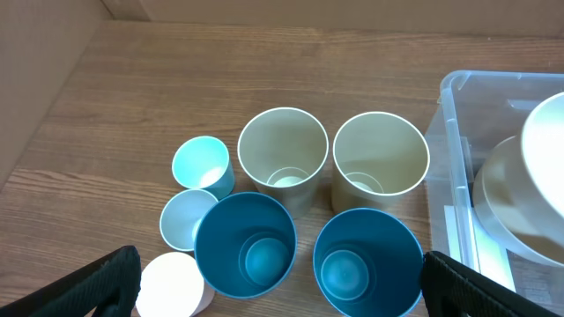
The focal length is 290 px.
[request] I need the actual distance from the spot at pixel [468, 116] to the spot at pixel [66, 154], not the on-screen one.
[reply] I get 65.4 cm.
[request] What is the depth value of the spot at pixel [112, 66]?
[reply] Depth: 58.5 cm.
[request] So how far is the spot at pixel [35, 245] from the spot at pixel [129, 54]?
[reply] I'd say 39.4 cm.
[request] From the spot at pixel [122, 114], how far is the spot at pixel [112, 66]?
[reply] They're about 13.2 cm apart.
